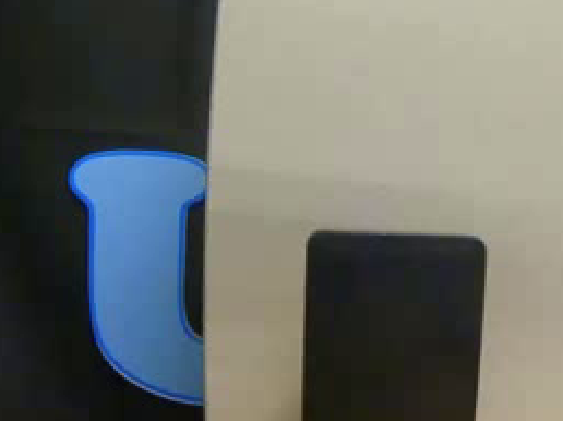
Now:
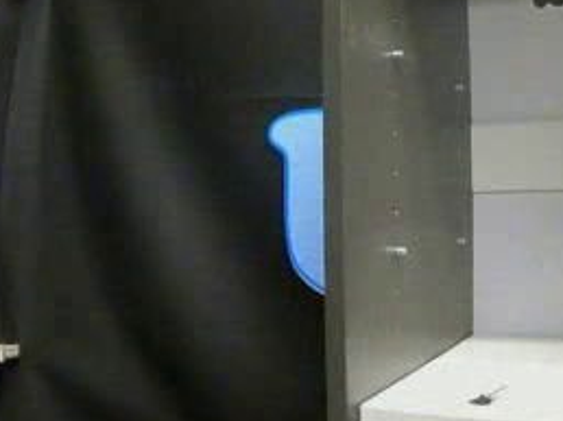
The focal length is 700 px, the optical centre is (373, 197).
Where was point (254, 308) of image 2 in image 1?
[47, 383]
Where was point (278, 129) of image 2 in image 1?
[83, 172]
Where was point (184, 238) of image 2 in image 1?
out of view
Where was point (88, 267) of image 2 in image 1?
out of view
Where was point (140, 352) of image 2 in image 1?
out of view
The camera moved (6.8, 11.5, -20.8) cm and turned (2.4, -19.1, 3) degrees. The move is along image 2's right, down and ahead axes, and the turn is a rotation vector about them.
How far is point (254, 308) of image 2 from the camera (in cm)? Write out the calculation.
Same point in image 1: (47, 383)
Lens distortion: too large to triangulate
Depth by eye ≈ 94.2 cm
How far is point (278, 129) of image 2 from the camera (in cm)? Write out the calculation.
Same point in image 1: (83, 172)
Lens distortion: too large to triangulate
Depth by eye ≈ 93.5 cm
